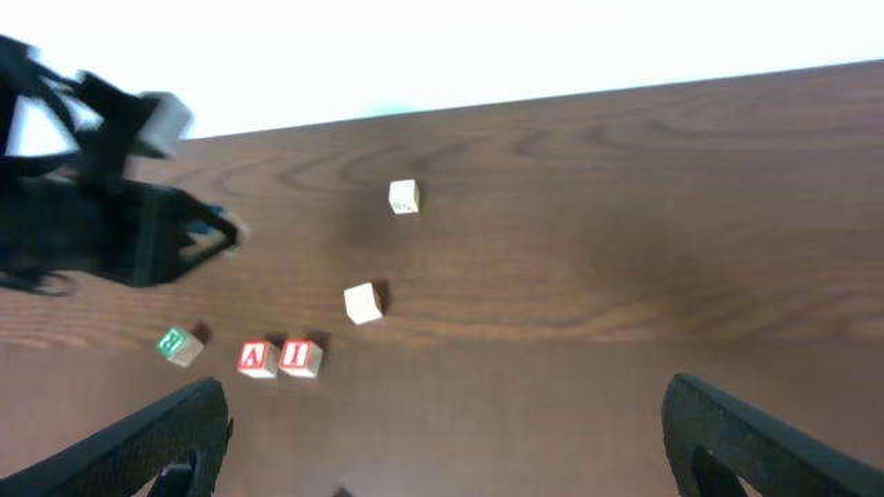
Which way should I jog the tool to line it up with the block at pixel <301, 352>, left or right?
(1) right
(2) left
2
How big is the sideways gap from the hand to the cube at pixel <361, 296>, and which way?
(1) 8 cm to the right
(2) 8 cm to the left
2
Forward gap along the gripper's axis between gripper tips and the cube at pixel <361, 296>?
(1) 18 cm
(2) 10 cm
(3) 34 cm
3
